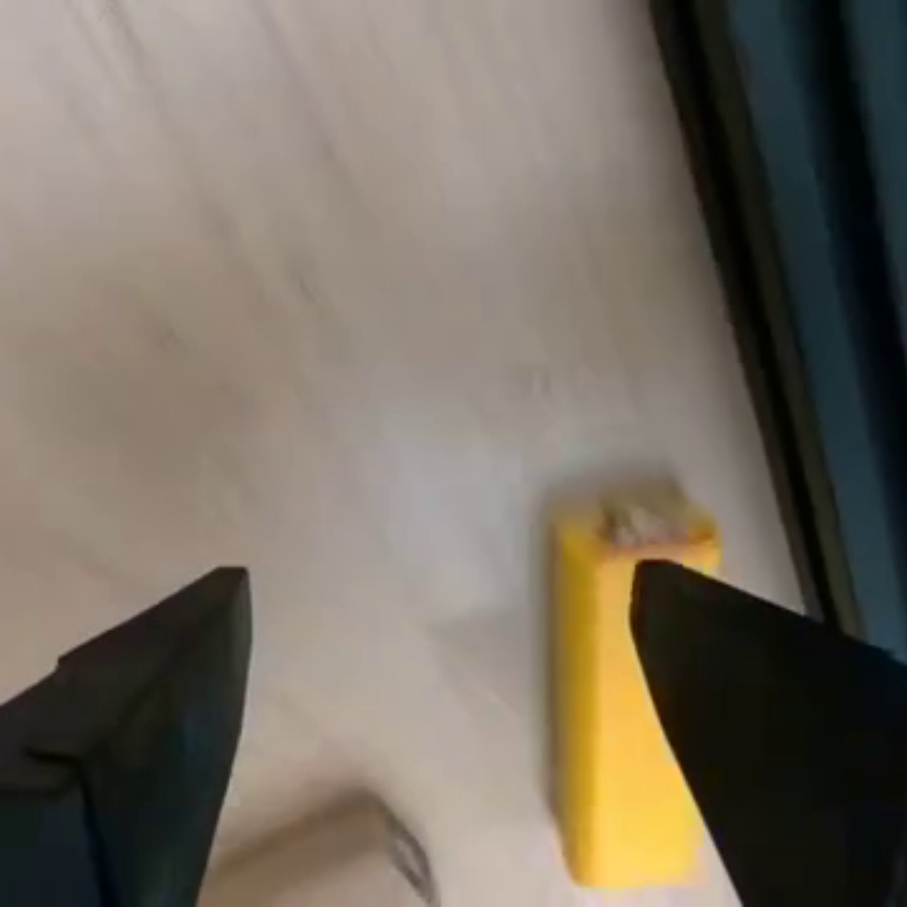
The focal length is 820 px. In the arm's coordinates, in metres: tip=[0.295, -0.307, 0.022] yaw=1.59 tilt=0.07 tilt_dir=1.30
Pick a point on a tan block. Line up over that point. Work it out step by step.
Tan block: at (343, 845)
Going straight down, the gripper lands at: (422, 523)
Error right in the image ≈ -0.012 m
Error up in the image ≈ -0.071 m
Image right, in the arm's axes = (cos(yaw), sin(yaw)) = (cos(1.59), sin(1.59)) = (-0.019, 1.000)
Image up, in the arm's axes = (-sin(yaw), cos(yaw)) = (-1.000, -0.019)
Move = error right × image right + error up × image up = -0.012 × (-0.019, 1.000) + (-0.071) × (-1.000, -0.019) = (0.071, -0.011) m
New position = tip + move = (0.295, -0.307) + (0.071, -0.011) = (0.366, -0.318) m
Length of the move = √(0.071² + (-0.011)²) = 0.072 m
Lined up to begin with (within 0.02 m)? 0.072 ≥ 0.02, so no
